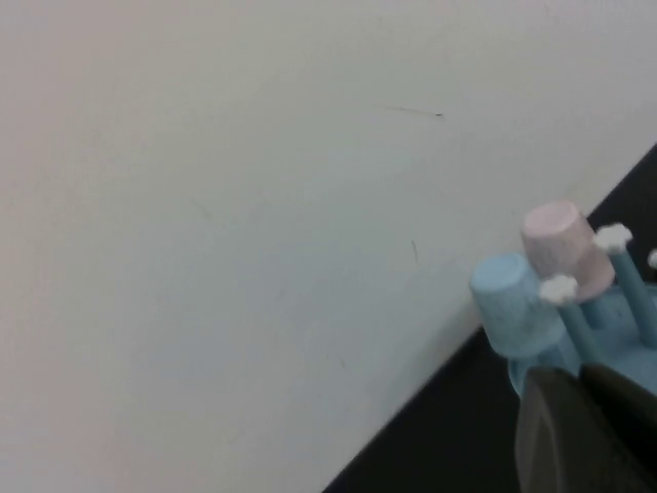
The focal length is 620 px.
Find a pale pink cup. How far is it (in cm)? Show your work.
Location: (555, 231)
Opposite edges: (539, 207), (590, 298)
Apparent size = sqrt((590 - 539)**2 + (298 - 207)**2) = 104 px
True size ~ 9.5 cm
Depth = focal length * true size / apparent size = 620 * 9.5 / 104 = 56.6 cm
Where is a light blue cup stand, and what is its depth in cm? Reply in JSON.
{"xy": [526, 329], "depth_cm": 57.9}
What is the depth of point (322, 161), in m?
0.635
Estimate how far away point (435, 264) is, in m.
0.739
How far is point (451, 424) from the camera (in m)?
0.694
